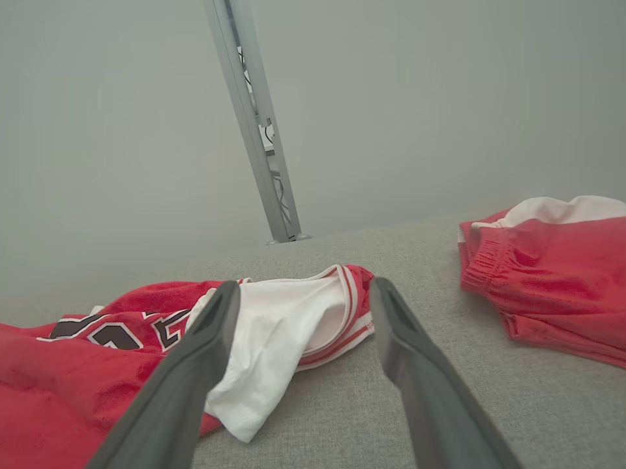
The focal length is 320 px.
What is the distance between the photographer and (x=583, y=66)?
1.880 feet

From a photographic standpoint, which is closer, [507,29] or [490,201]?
[507,29]

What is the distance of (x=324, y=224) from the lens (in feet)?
2.42

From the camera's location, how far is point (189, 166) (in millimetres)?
668

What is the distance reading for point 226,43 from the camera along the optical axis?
569 mm

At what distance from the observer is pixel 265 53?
0.58m

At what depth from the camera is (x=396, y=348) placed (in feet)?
0.27

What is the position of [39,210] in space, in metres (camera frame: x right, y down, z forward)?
(-0.635, -0.057, 0.709)

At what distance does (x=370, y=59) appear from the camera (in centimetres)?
57.9

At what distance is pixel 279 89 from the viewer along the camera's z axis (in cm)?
60.6

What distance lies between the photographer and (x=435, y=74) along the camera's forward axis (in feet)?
1.93

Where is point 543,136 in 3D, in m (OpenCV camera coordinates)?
(0.446, -0.190, 0.634)

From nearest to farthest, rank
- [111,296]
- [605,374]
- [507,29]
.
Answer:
[605,374], [111,296], [507,29]

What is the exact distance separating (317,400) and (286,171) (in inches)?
20.98

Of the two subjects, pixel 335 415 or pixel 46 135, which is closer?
pixel 335 415

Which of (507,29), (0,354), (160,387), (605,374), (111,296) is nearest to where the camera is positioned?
(160,387)

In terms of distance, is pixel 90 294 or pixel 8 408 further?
pixel 90 294

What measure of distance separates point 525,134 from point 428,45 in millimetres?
258

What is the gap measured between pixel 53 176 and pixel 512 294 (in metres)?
0.85

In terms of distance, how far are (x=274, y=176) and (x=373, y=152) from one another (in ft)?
0.70

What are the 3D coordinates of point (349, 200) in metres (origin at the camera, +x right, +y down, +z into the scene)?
(0.080, -0.073, 0.711)

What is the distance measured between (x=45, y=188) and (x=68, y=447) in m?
0.71
